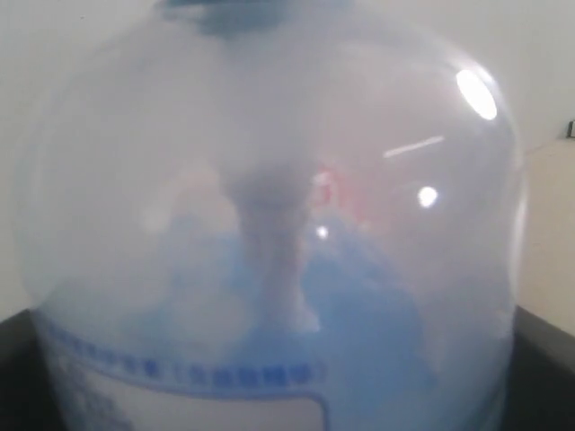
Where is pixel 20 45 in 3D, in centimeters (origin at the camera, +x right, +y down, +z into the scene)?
(-12.9, -7.3, 21.7)

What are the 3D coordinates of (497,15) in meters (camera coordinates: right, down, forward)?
(0.228, -0.194, 0.481)

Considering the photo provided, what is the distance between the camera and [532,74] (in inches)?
22.21

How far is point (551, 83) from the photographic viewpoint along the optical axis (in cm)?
60.2

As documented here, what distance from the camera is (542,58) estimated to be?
567 mm

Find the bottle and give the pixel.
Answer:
(270,225)

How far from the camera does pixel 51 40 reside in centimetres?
22.5

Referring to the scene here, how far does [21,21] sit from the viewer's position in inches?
8.46

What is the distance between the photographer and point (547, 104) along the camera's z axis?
2.013ft

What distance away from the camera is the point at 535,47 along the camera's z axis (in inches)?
21.61

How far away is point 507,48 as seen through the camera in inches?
20.08
